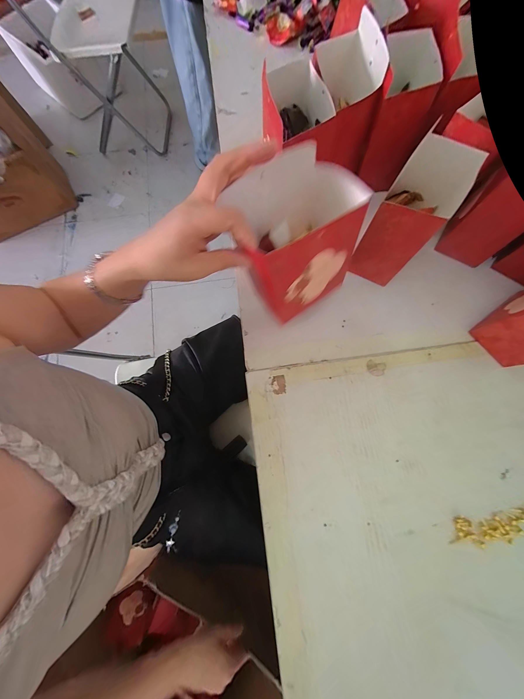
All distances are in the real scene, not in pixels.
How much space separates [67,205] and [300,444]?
172.8cm

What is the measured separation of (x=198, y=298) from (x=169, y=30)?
97.0 cm

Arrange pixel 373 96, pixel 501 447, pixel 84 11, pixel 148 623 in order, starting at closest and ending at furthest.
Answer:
1. pixel 373 96
2. pixel 501 447
3. pixel 148 623
4. pixel 84 11

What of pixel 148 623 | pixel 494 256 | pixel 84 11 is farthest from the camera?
pixel 84 11

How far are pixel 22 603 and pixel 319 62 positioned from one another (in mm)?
579

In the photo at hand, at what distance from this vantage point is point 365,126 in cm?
29.4

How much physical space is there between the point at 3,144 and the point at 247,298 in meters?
1.456

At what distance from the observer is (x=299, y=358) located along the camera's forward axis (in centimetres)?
33.0

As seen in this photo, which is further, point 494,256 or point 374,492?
point 494,256

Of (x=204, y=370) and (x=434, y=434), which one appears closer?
(x=434, y=434)

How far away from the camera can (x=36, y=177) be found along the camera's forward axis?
109.7 centimetres

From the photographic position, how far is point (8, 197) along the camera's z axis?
3.561 feet

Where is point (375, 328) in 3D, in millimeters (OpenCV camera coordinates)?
(168, -32, 339)

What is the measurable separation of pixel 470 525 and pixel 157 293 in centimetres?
121.7

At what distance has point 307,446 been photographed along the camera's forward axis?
0.306 metres

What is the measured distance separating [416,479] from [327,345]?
0.203 m

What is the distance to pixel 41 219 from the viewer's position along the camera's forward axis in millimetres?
1219

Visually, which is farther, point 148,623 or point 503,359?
point 148,623

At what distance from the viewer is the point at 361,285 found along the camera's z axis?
0.348 metres

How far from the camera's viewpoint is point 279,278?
21.7 centimetres

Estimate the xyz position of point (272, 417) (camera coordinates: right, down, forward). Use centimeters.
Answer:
(1.4, 9.2, 31.4)

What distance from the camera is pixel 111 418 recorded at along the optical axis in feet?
0.822

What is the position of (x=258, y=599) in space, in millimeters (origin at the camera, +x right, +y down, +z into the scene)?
(-7, 464, 427)
